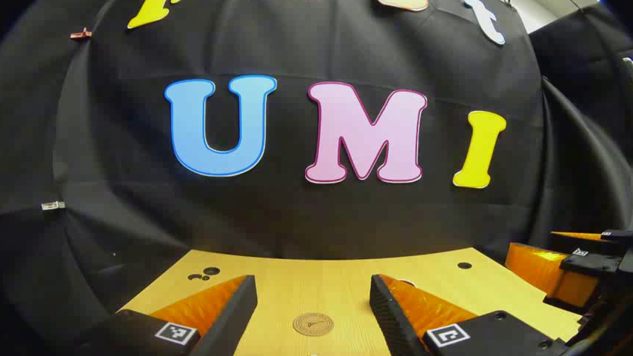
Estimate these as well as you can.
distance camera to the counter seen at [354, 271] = 67.6cm
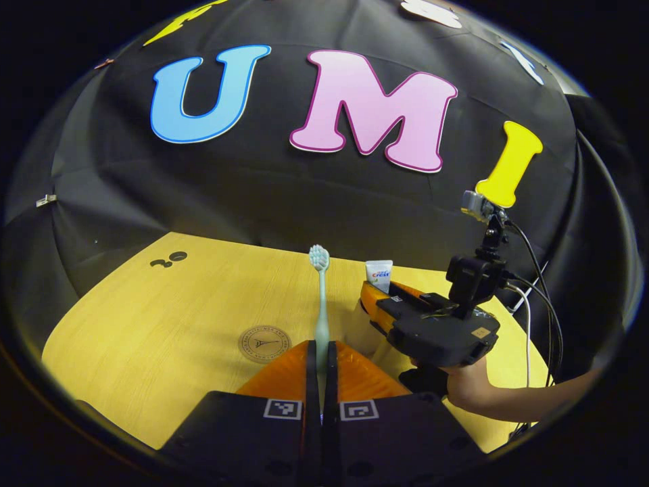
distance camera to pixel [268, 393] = 7.4cm
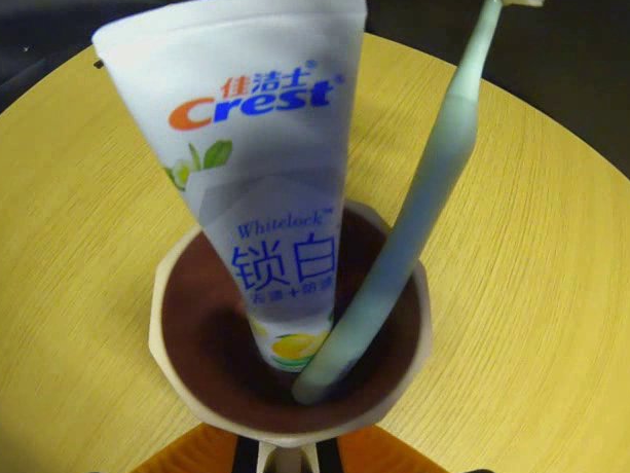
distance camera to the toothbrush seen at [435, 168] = 7.4cm
